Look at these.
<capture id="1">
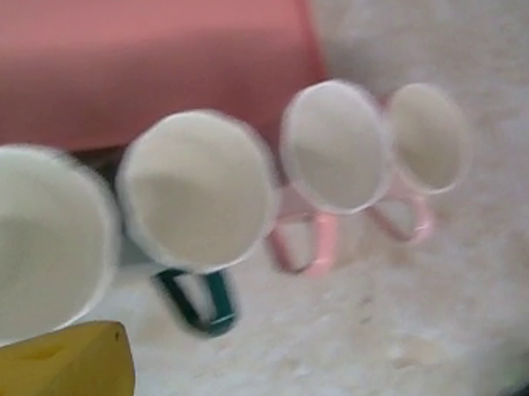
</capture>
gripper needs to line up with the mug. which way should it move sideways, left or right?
left
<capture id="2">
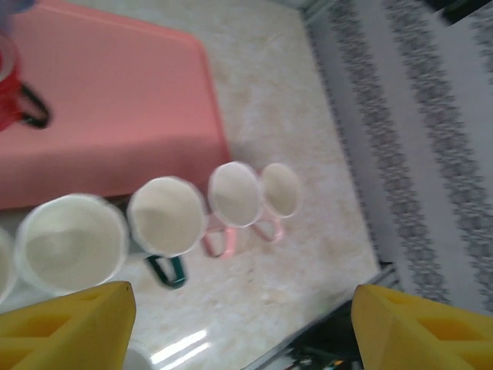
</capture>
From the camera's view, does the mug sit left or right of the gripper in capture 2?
left
